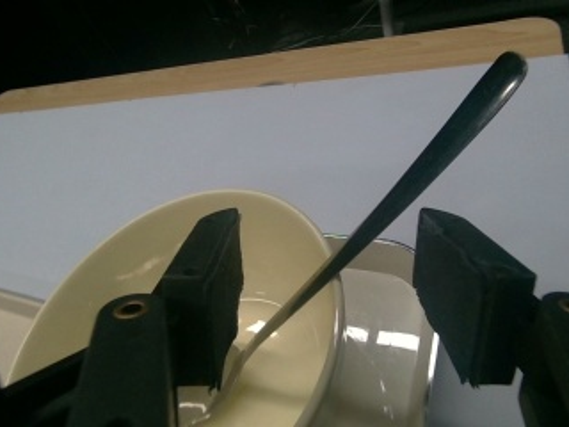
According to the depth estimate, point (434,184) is 8.6 inches from the camera.
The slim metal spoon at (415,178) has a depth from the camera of 3.8 inches.
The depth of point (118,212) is 11.7 inches.
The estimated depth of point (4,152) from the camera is 17.5 inches.
